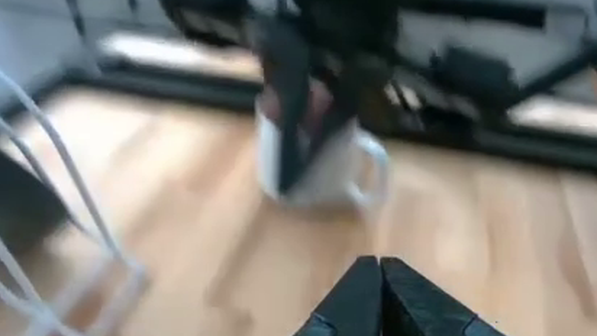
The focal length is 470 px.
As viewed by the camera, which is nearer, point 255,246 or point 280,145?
point 280,145

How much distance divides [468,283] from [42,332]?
33.0 centimetres

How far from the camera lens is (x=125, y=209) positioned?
1.491 feet

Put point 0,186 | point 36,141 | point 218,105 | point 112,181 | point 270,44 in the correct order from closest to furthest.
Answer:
point 270,44
point 0,186
point 112,181
point 36,141
point 218,105

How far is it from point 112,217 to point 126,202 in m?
0.024

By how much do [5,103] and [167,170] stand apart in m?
0.248

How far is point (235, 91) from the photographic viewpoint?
0.636 meters

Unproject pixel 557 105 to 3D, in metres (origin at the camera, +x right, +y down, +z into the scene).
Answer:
(0.363, -0.089, 0.634)

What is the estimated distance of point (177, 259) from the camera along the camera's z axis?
0.401 meters

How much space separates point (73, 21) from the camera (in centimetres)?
325.3

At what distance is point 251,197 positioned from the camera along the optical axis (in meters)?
0.470

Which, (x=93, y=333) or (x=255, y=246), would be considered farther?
(x=255, y=246)

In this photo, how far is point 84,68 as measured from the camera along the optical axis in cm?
66.4

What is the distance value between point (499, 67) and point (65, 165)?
1.356 ft

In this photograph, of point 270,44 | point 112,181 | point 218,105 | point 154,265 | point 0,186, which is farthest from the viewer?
point 218,105

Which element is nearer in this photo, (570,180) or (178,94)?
(570,180)

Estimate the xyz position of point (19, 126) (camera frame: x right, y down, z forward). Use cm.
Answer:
(-31.9, -4.7, 56.7)

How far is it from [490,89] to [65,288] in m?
0.340

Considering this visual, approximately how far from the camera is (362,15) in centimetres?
24.6

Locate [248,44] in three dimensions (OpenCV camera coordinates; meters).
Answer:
(-0.028, -0.070, 0.272)

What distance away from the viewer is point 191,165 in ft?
1.681

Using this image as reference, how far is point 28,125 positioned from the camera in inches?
22.44

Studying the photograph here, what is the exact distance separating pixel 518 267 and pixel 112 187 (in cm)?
39.3
